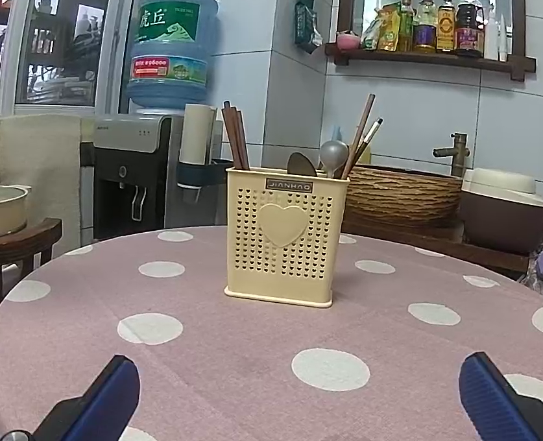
- distance the brown cooker seen at <505, 212> to the spot at <432, 403>: 26.7 in
- the spot at <194, 369> depth from viewpoint: 12.6 in
- viewer distance to the brown cooker seen at <505, 212>: 31.5 in
- the woven basket seen at <399, 200> or the spot at <69, 248> farther away: the spot at <69, 248>
- range offset the spot at <250, 135> behind the spot at <432, 403>: 37.8 in
- distance camera to the spot at <96, 120>: 46.6 in
